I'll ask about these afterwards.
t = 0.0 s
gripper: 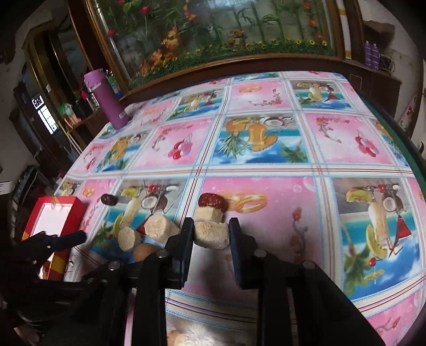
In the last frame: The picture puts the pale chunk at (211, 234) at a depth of one hundred nine millimetres.
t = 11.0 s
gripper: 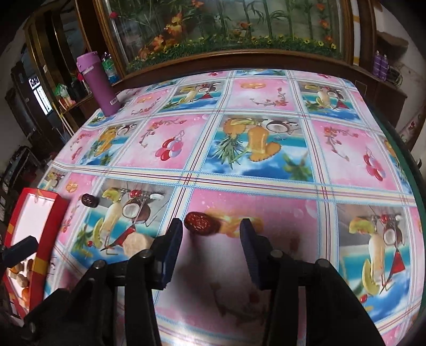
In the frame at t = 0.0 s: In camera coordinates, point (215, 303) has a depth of one hundred two millimetres.
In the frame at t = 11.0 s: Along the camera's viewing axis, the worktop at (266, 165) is one hundred seventy millimetres out.
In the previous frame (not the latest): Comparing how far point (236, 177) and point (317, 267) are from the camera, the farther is point (236, 177).
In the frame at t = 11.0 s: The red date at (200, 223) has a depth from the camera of one hundred twenty-five millimetres.
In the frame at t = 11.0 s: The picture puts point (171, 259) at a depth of eighty-two millimetres.
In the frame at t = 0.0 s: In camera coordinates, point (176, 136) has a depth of two hundred eighty-five millimetres.
